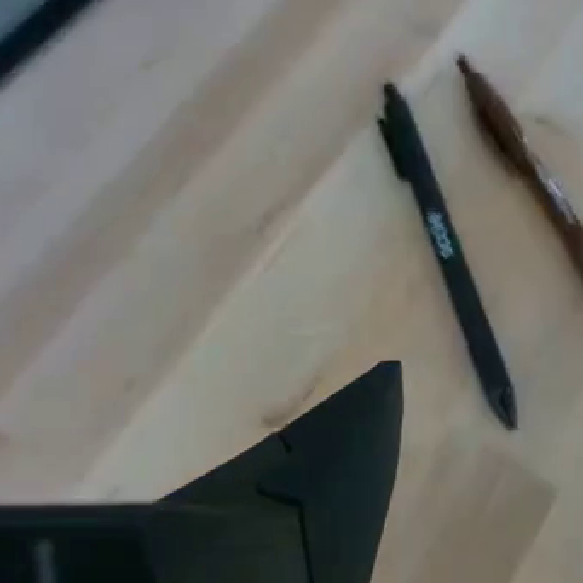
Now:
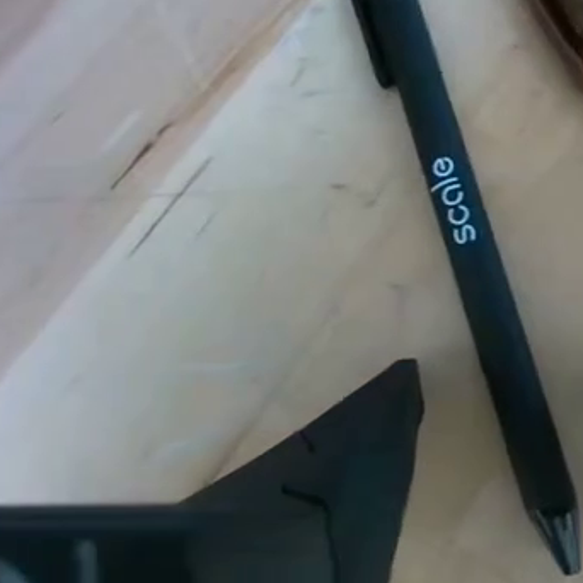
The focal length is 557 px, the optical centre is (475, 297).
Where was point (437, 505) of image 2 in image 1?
[425, 418]
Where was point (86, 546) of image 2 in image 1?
on the gripper
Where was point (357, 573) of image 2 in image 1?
on the gripper
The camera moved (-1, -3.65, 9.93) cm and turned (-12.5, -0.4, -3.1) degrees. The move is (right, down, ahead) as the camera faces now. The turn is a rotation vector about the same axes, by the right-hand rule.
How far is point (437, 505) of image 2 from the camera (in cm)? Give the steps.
In image 1: (425, 418)
Lens distortion: small
Without the rotation = (425, 418) rotated by (12.5, 0.4, 3.1) degrees = (427, 292)
Shift in y = 292 - 505 = -213 px
Pixels from centre = 292 - 297 = -5 px
Depth = (focal length * move down - pixels from centre * move ahead) / shift = (557 * (-3.65) - (-5) * 9.93) / (-213) = (-2033.05 - (-49.65)) / (-213) = -1983.4 / (-213) = 9.3 cm
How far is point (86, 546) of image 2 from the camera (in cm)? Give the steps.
In image 1: it moves with the camera, so can't triangulate
Depth ≈ 3.2 cm
